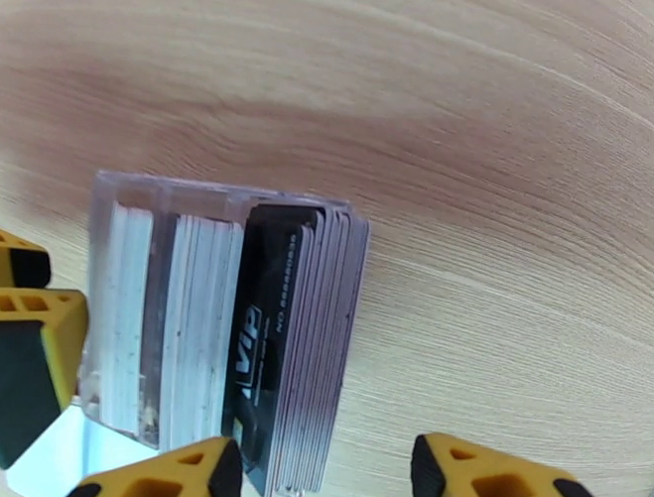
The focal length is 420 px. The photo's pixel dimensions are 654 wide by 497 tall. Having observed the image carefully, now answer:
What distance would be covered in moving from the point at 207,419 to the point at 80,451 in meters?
0.144

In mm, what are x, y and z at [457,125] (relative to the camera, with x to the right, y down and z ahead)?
(61, -57, 183)

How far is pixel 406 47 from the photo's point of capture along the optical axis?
0.597 feet

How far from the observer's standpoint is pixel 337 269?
109 mm

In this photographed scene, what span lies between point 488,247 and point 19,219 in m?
0.251

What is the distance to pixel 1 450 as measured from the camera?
0.291 ft

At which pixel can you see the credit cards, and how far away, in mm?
(269, 332), 115 mm

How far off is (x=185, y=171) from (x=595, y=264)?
0.212m

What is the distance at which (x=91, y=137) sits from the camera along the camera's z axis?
0.186 meters

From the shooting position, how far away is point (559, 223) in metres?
0.184

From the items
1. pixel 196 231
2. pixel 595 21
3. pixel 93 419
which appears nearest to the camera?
pixel 196 231

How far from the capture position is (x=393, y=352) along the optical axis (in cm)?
18.8

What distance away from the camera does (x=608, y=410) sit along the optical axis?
7.37 inches

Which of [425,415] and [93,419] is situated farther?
[425,415]

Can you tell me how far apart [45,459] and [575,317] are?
0.324 m

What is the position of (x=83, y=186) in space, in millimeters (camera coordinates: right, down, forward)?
(-125, -32, 187)

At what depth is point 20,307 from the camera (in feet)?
0.333

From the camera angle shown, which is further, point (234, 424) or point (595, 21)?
point (595, 21)
